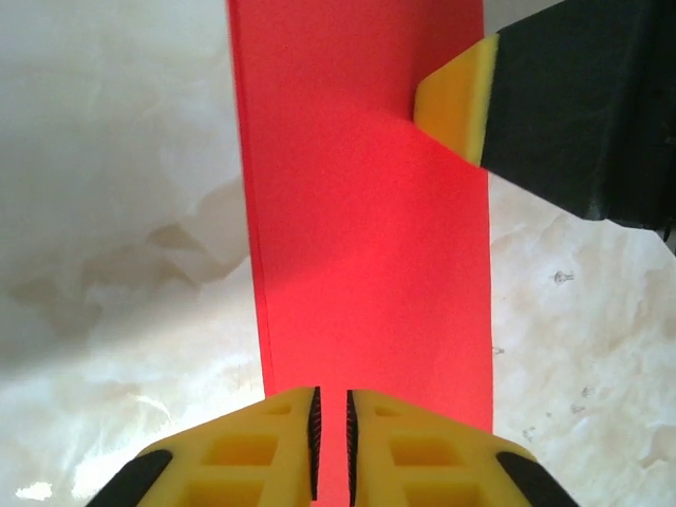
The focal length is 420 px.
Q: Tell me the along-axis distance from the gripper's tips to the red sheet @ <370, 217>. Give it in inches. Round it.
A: 3 in
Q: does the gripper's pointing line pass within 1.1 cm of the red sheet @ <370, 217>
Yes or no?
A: No
